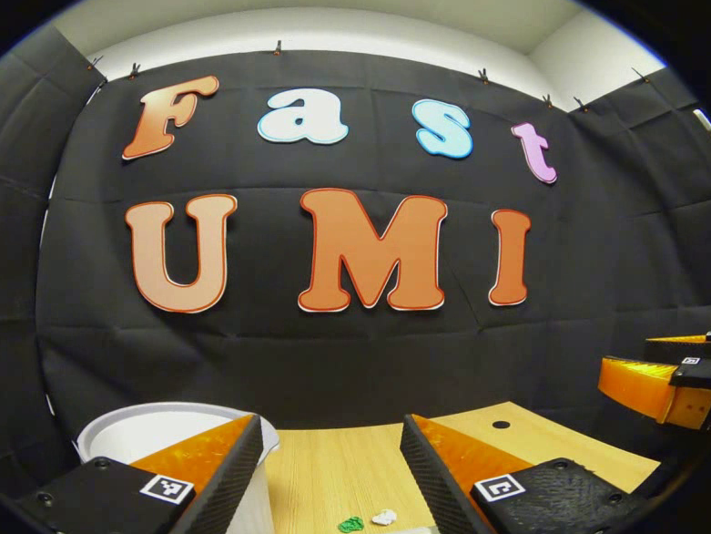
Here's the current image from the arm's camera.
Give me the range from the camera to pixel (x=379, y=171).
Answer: ~0.554 metres
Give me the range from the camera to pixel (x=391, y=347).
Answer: ~0.567 metres
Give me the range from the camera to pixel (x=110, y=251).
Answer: ~0.448 metres
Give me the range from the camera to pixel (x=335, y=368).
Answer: ~0.546 metres
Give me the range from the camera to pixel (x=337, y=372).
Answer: ~0.547 metres
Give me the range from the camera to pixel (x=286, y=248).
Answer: ~0.519 metres
